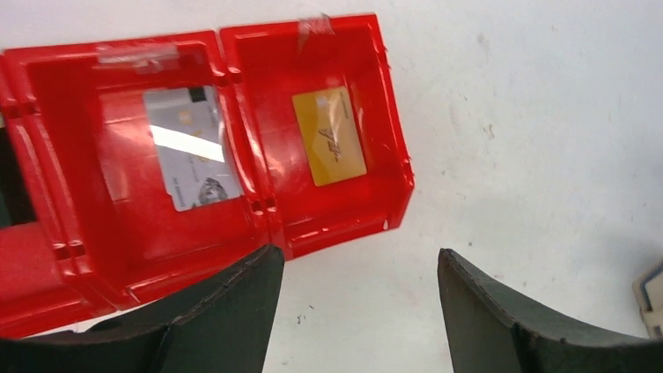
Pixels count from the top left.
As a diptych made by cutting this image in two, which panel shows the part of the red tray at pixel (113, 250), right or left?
left

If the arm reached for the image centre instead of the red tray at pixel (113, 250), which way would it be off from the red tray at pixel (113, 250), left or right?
right

